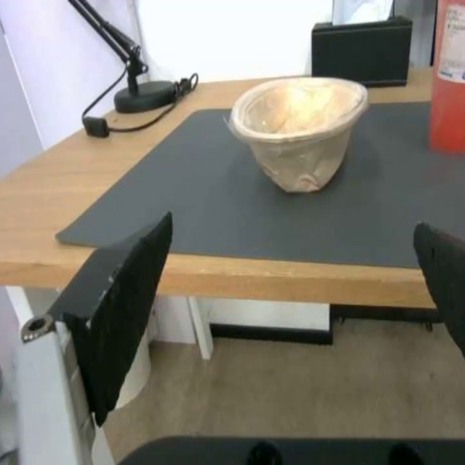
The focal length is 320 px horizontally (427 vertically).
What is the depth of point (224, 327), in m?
1.241
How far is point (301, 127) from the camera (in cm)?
41.4
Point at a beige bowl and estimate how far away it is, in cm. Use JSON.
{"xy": [294, 121], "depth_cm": 41.8}
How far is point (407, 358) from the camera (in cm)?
111.2
